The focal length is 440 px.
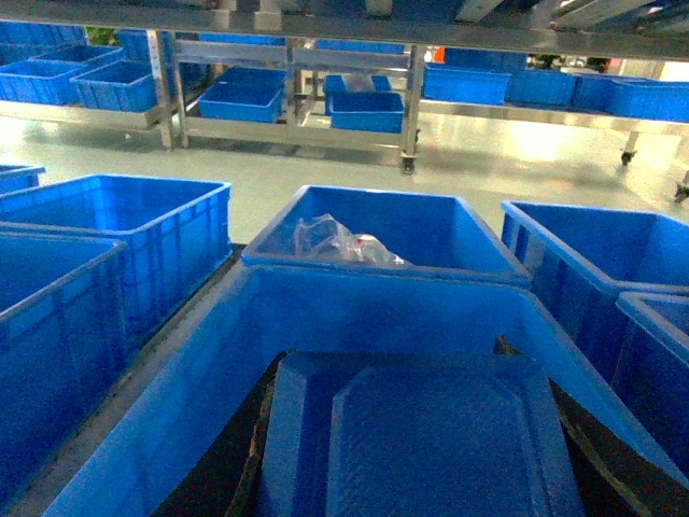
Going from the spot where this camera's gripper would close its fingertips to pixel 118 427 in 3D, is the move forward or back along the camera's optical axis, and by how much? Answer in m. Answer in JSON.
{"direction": "forward", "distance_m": 0.146}

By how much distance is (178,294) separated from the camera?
0.729 meters

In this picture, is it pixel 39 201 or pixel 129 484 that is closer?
pixel 129 484

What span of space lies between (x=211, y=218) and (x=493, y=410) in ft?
2.782

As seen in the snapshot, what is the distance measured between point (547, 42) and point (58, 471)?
35.42 inches

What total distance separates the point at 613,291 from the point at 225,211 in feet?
2.408

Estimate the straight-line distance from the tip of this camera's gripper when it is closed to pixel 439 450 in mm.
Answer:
37

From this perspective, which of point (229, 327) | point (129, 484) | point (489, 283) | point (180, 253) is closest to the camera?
point (129, 484)

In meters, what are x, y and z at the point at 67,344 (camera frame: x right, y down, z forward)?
(-0.288, 0.075, 0.436)

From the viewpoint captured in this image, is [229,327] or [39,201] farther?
[39,201]

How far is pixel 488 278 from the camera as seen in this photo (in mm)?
496

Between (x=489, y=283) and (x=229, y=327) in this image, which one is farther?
(x=489, y=283)

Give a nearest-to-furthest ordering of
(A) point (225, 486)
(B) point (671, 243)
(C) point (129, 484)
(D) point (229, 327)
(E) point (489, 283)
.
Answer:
1. (A) point (225, 486)
2. (C) point (129, 484)
3. (D) point (229, 327)
4. (E) point (489, 283)
5. (B) point (671, 243)

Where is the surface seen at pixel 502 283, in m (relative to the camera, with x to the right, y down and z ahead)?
(0.167, 0.016, 0.491)

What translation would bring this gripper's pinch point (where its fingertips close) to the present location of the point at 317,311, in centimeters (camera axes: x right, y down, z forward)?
(-5.1, 2.7, 40.7)

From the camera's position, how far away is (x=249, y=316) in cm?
46.6

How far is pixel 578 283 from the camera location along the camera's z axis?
58.2cm

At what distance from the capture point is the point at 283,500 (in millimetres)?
63

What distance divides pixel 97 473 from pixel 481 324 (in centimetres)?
39.3

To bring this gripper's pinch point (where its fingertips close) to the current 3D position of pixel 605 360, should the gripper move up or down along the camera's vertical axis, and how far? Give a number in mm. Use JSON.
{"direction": "down", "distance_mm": 84}

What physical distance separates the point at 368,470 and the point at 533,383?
0.030m

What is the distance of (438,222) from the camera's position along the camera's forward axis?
93.0 centimetres

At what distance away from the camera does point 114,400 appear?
499mm

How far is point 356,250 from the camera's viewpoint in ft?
2.413

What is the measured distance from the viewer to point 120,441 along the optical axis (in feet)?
0.779

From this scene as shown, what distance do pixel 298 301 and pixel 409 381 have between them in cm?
44.0

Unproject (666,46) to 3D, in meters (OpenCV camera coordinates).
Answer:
(0.530, -0.378, 0.733)
